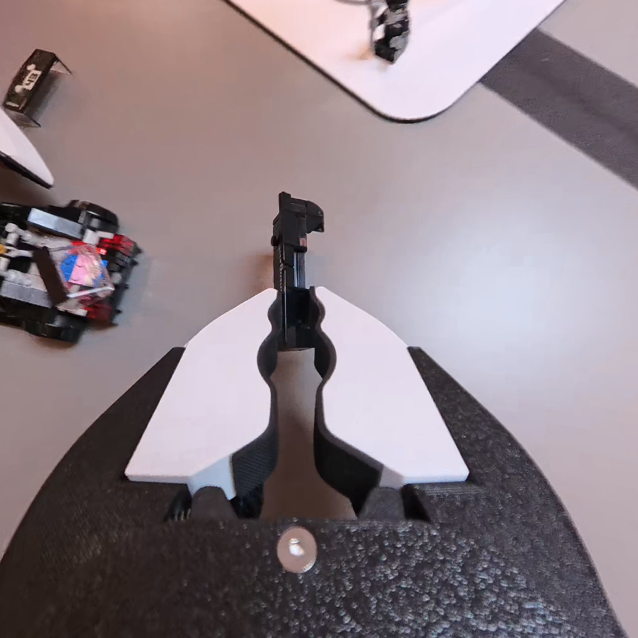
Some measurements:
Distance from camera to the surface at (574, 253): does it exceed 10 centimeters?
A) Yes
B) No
A
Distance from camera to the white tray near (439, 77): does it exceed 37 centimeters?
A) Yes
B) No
B
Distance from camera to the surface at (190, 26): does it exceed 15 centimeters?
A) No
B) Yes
B
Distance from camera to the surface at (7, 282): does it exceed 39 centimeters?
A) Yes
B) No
B
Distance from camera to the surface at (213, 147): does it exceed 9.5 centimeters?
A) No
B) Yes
B
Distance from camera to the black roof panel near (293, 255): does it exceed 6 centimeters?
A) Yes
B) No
A
